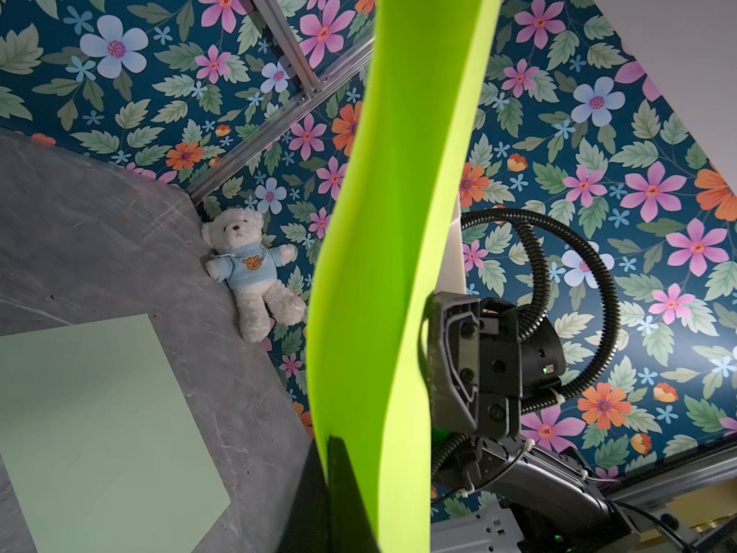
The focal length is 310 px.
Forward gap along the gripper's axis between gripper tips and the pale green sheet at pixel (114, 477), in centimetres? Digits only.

16

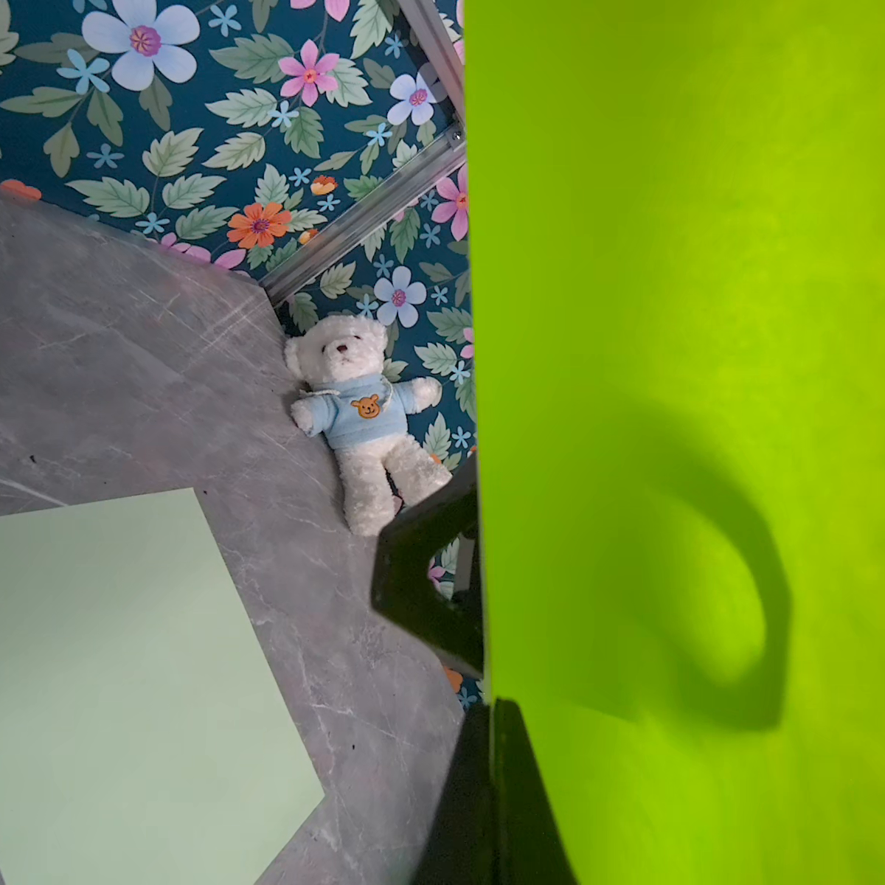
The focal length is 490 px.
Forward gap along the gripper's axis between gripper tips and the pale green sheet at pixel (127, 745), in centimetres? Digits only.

16

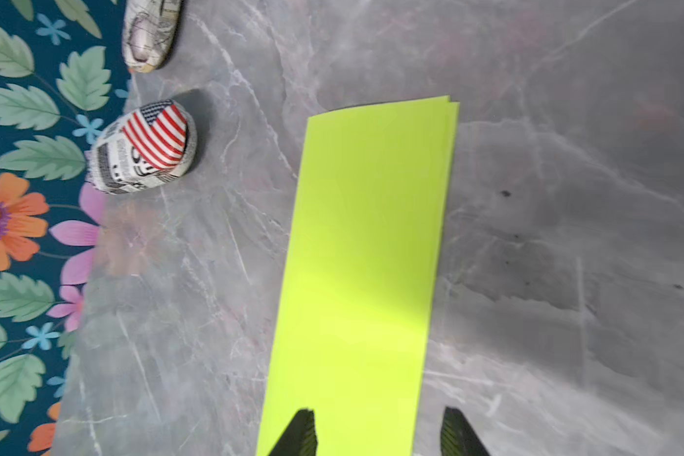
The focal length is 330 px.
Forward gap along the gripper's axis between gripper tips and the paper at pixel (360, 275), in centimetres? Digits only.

10

